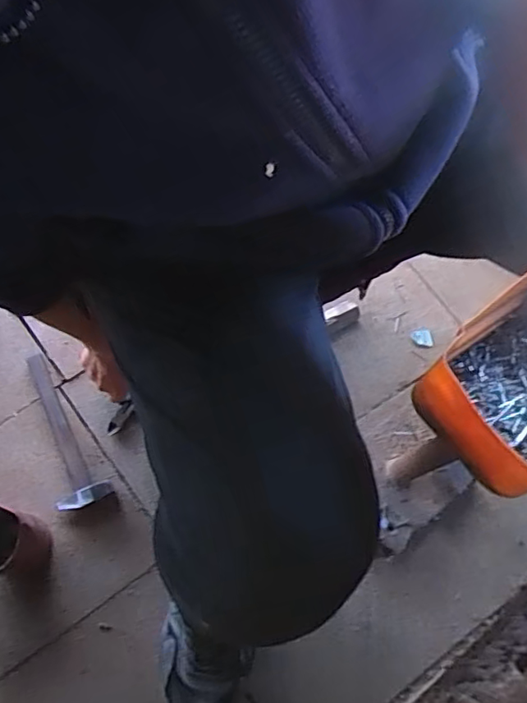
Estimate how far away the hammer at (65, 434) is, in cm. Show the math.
Opposite edges: (27, 358), (101, 500)
Physical size across the line of sight: about 24.4 cm
Apparent size = sqrt((101 - 27)^2 + (500 - 358)^2) = 160 px
Focal length: about 560 px
Depth = focal length * physical size / apparent size = 560 * 24.4 / 160 = 85.4 cm
